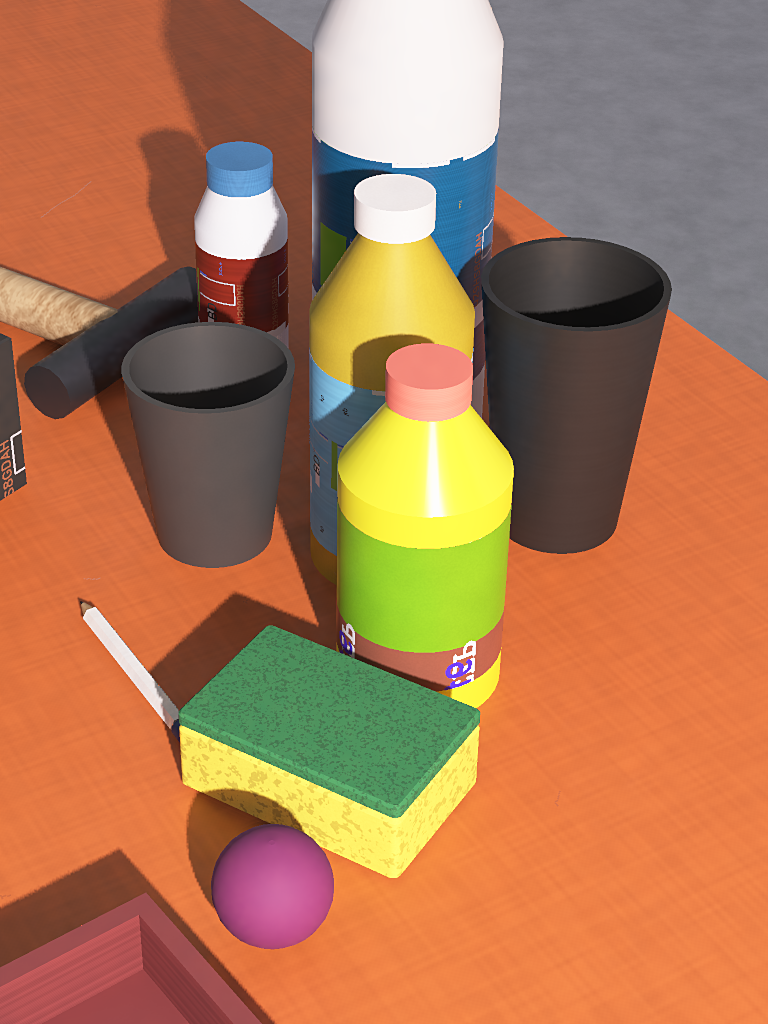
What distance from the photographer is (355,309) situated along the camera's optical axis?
0.73 metres

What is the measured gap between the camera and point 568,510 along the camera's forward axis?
31.69 inches

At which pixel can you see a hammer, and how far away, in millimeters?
[88, 333], 905 millimeters

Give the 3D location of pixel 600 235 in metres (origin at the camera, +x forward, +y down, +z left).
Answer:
(2.619, -0.365, -0.286)

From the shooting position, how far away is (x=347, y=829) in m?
0.67

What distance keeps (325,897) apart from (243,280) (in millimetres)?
357

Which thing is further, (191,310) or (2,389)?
(191,310)

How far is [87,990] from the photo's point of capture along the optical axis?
62.2 cm

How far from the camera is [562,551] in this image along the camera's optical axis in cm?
82.0

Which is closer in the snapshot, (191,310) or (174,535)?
(174,535)

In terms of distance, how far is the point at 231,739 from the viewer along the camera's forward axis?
67.6cm

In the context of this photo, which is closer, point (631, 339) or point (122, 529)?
point (631, 339)

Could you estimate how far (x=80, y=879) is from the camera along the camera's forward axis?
26.33 inches

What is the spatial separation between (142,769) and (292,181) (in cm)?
46.9

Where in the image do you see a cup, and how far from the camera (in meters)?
[570, 380], 0.761 meters

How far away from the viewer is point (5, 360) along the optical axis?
81.2cm

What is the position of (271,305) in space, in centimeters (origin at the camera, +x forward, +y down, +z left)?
(91.6, -9.6, 5.2)

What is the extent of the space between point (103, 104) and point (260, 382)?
1.378ft

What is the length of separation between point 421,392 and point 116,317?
0.29 m
